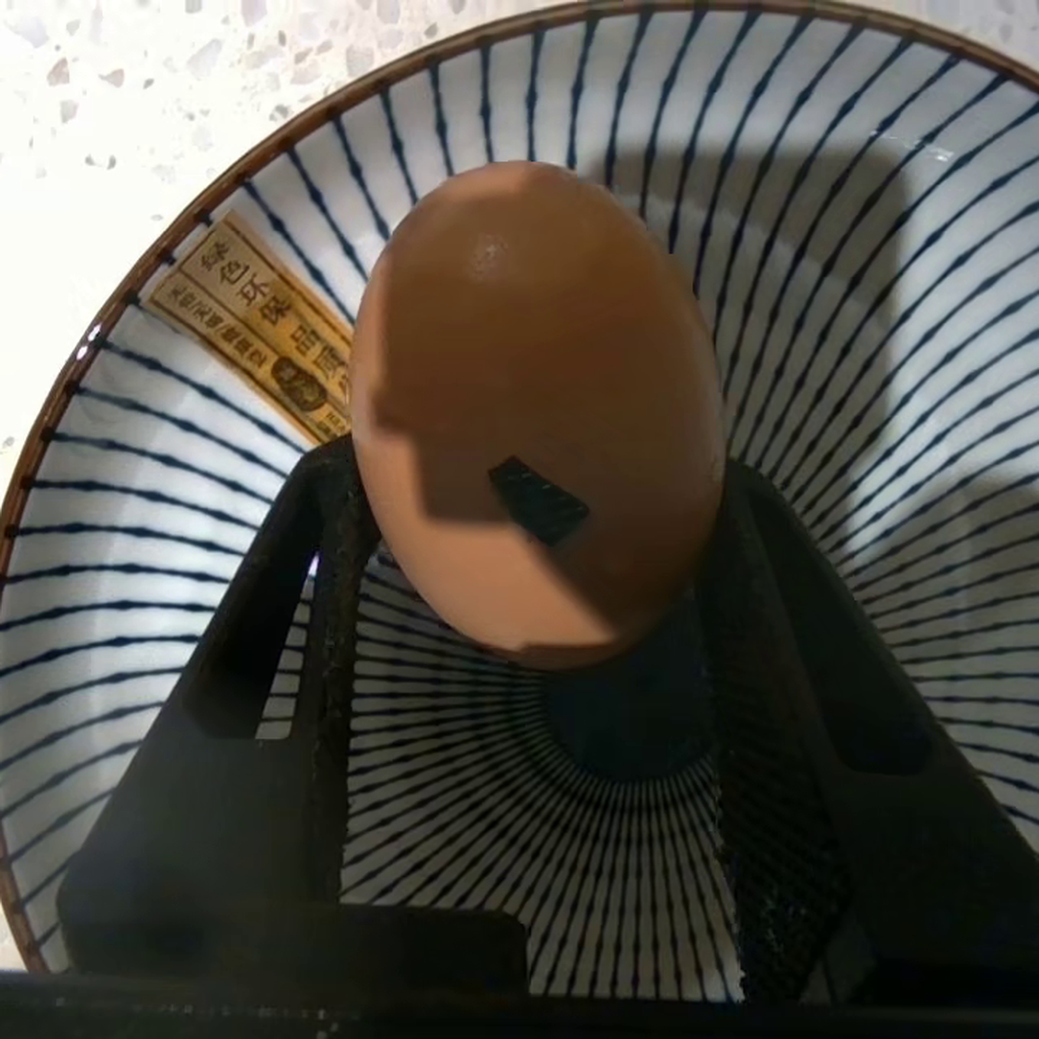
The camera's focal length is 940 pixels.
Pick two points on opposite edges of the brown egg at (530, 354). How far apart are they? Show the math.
Actual size: about 5.4 cm
Opposite edges: (514, 163), (558, 666)
Size in pixels = sqrt((558 - 514)^2 + (666 - 163)^2) = 505 px
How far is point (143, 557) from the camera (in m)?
0.122
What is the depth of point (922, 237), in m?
0.112
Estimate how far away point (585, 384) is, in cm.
9.2
